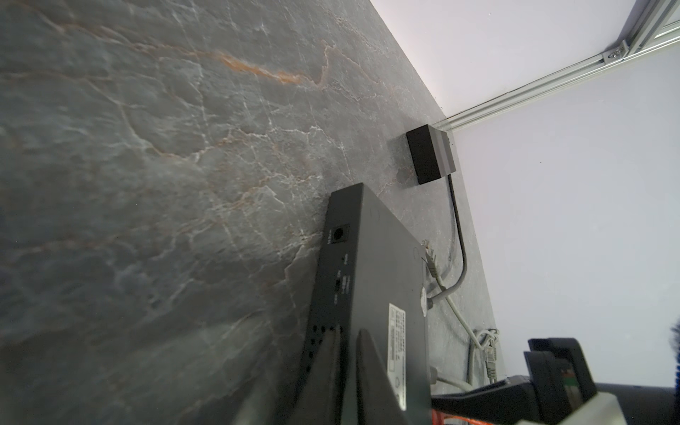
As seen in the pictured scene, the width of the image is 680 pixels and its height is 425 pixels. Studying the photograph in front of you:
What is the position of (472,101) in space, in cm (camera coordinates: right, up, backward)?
(36.4, 28.5, -68.0)

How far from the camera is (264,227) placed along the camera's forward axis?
10.7 centimetres

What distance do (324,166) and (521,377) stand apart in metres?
0.193

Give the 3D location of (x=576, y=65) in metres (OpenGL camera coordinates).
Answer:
(0.572, 0.330, -0.588)

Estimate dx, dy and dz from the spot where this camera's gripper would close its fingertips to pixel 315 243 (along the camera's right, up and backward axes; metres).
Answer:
(-0.015, 0.033, -0.038)

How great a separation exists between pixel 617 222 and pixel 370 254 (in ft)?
2.540

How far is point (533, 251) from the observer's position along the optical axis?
64.4 cm

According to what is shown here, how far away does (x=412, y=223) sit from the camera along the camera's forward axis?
26.4 cm

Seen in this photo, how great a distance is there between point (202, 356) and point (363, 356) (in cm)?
5.3

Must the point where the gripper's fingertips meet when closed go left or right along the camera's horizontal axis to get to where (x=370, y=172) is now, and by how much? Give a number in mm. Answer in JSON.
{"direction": "right", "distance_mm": 23}

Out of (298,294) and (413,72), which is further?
(413,72)

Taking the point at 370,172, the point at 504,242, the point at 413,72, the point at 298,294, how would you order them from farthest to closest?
the point at 504,242 > the point at 413,72 > the point at 370,172 > the point at 298,294

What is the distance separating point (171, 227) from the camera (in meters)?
0.078

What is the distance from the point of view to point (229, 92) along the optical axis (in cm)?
10.7

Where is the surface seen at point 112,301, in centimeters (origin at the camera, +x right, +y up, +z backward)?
(-6.2, -2.3, -6.4)

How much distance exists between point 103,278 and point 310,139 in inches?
4.34

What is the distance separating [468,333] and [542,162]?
0.543 meters

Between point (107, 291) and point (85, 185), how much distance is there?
0.027 meters

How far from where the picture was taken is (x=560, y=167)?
0.622 m

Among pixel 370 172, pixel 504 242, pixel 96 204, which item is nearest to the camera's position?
pixel 96 204

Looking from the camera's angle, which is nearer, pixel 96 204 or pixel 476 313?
pixel 96 204

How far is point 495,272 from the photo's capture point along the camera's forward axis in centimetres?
68.0

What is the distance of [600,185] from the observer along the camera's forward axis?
22.97 inches

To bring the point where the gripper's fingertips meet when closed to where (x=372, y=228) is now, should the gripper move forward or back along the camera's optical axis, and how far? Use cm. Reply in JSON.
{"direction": "forward", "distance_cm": 4.0}

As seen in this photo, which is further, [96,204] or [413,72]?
[413,72]

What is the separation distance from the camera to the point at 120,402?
0.062 metres

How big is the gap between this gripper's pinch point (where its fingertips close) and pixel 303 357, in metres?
0.024
